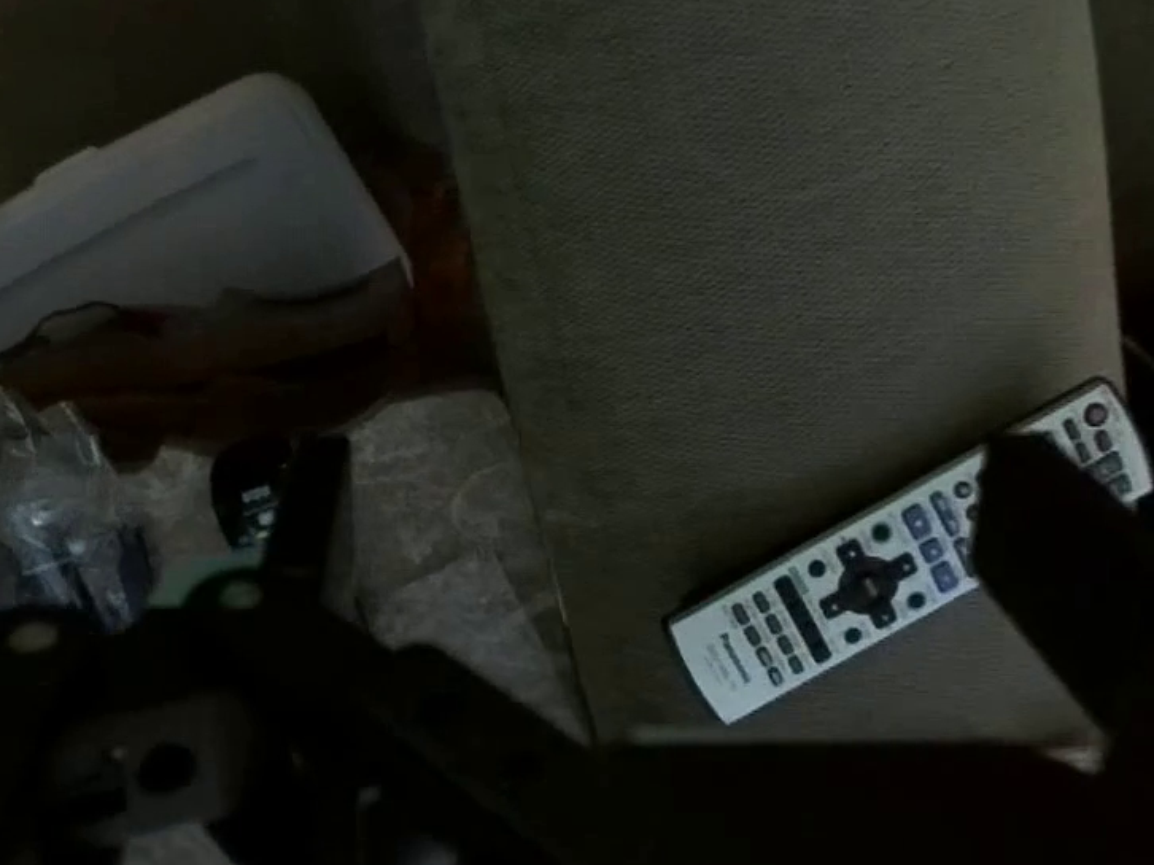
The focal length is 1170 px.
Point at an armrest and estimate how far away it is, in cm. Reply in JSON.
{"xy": [779, 142], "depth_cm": 42.5}
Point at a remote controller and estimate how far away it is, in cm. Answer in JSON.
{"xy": [843, 587], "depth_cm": 46.0}
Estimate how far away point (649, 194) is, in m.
0.436
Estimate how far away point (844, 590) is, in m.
0.461
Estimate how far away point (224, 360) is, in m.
0.728
